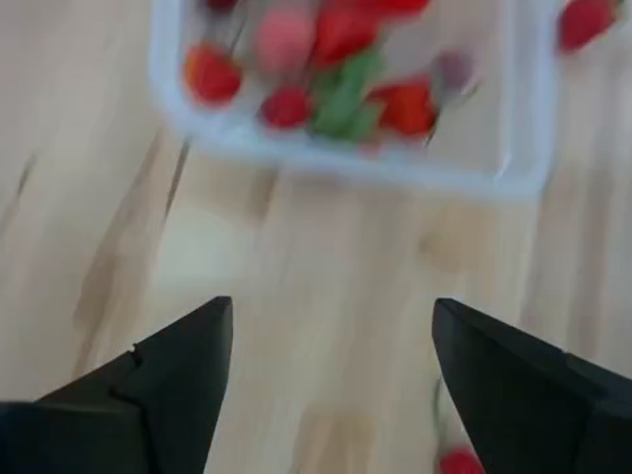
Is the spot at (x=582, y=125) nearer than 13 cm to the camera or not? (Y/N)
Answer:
N
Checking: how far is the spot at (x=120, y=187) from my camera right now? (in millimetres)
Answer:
I'd estimate 177 mm.
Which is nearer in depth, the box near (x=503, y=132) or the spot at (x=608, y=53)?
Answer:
The closer one is the box near (x=503, y=132).
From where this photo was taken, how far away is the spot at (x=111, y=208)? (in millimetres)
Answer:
Its depth is about 174 mm.
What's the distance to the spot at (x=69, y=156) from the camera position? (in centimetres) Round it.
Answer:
Around 17 cm.
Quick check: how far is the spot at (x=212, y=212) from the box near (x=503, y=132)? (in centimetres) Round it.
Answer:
The distance is about 20 cm.
